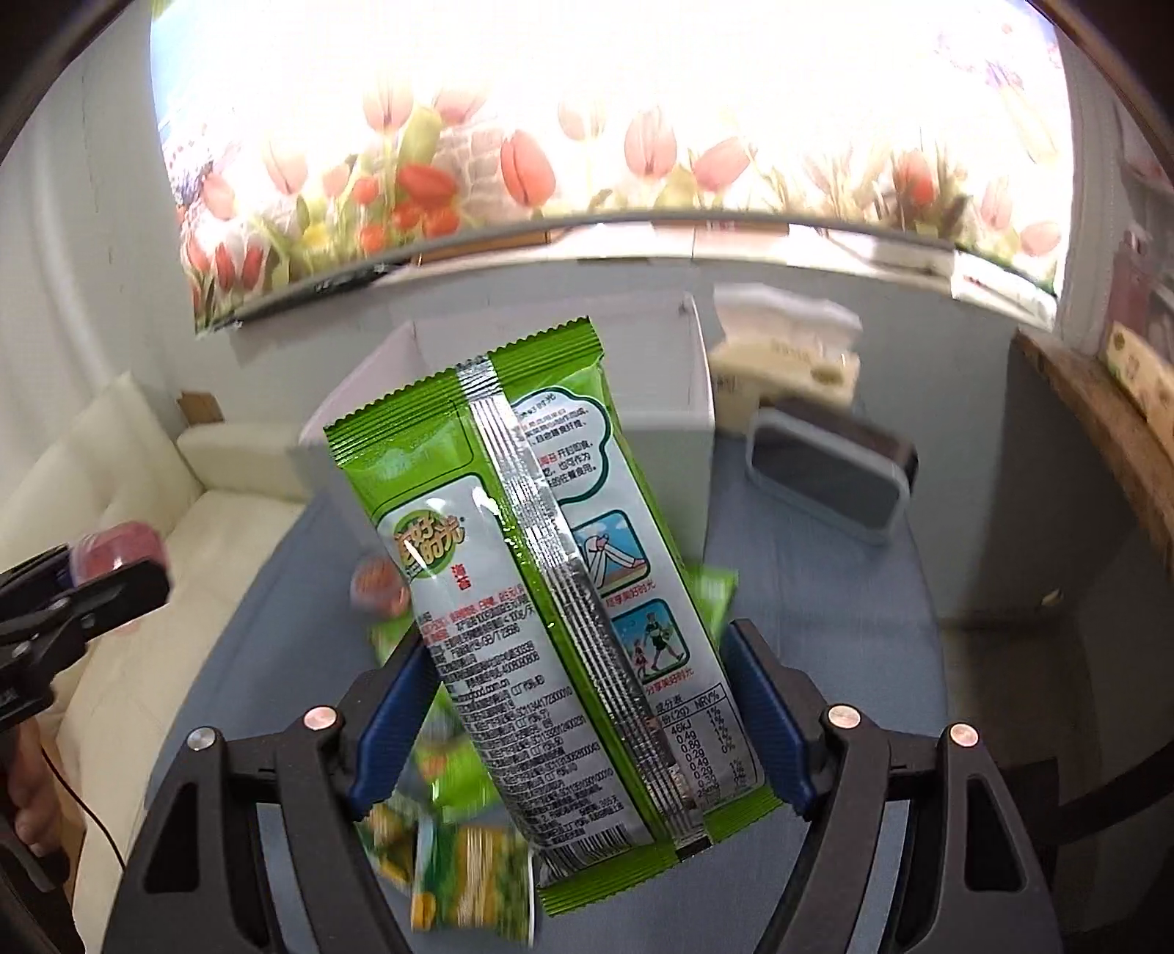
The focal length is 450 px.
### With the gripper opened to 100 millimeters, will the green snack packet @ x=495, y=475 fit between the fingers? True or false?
True

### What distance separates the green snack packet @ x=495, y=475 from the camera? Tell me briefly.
The green snack packet @ x=495, y=475 sits about 102 millimeters away.

